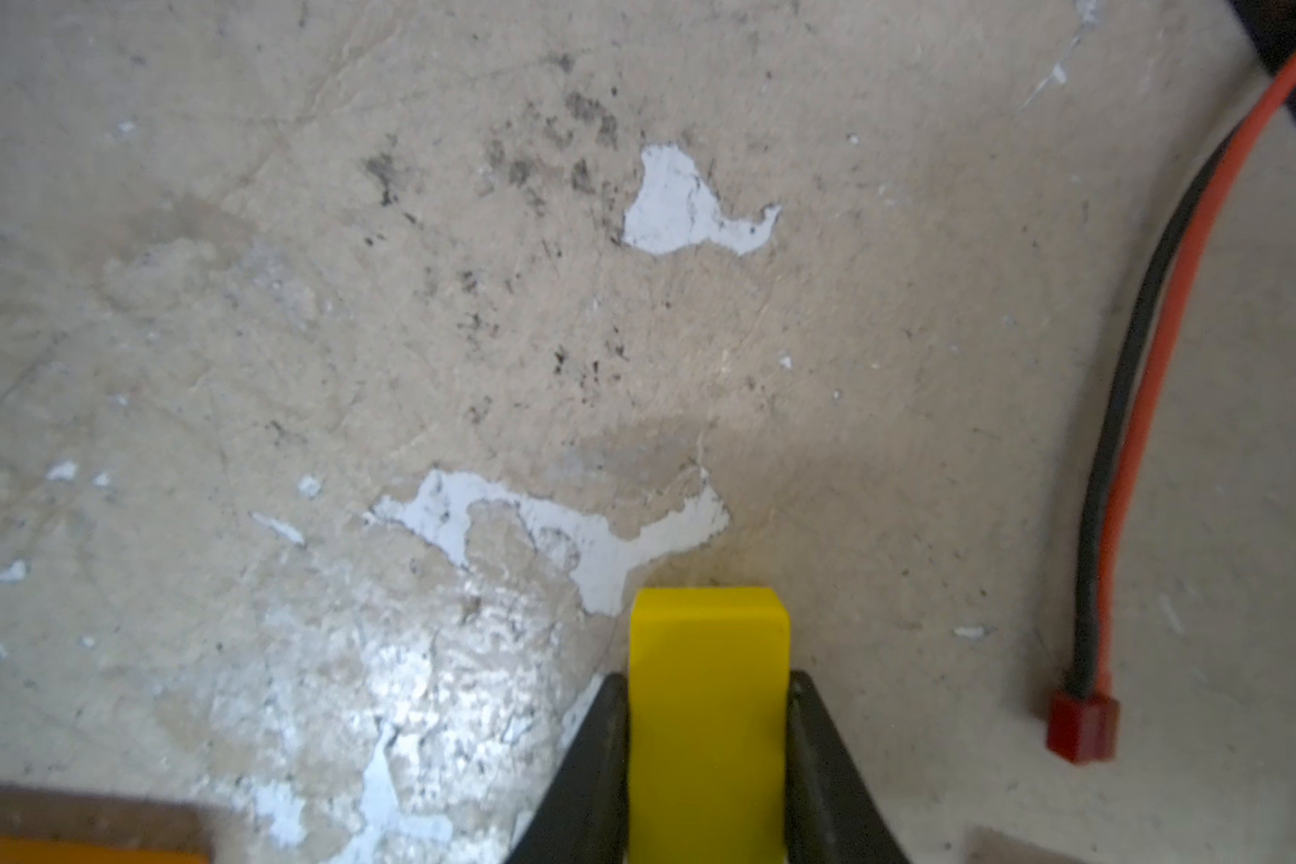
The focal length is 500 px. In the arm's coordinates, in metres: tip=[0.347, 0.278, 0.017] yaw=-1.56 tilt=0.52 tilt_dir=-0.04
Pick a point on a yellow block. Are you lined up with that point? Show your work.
Yellow block: pixel (710, 633)
Going straight down, the gripper lands at: (693, 706)
Offset right in the picture ≈ 0.002 m
Offset up in the picture ≈ 0.016 m
Picture right, in the arm's axes = (cos(yaw), sin(yaw)) = (cos(-1.56), sin(-1.56)) = (0.011, -1.000)
Picture up, in the arm's axes = (-sin(yaw), cos(yaw)) = (1.000, 0.011)
Move = offset right × picture right + offset up × picture up = 0.002 × (0.011, -1.000) + 0.016 × (1.000, 0.011) = (0.016, -0.002) m
New position = tip + move = (0.347, 0.278) + (0.016, -0.002) = (0.363, 0.276) m
Distance to move = √(0.016² + (-0.002)²) = 0.016 m
Lined up (within 0.02 m)? 0.016 < 0.02, so yes
